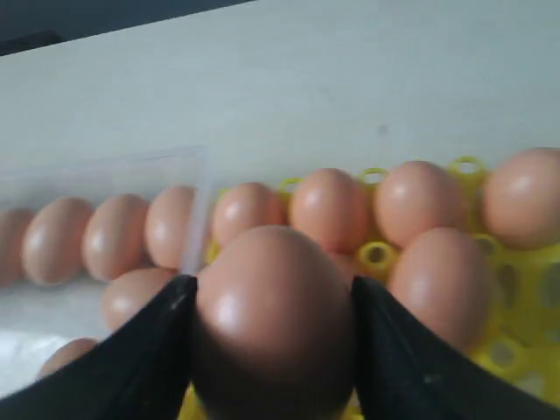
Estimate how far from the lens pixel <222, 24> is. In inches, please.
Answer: 16.1 inches
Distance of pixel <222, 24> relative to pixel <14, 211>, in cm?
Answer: 24.2 centimeters
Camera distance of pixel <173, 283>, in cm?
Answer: 10.8 centimeters
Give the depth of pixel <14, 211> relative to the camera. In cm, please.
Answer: 29.2 centimeters
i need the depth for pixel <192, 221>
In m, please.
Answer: 0.256 meters
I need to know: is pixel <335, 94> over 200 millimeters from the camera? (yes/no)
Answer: Yes
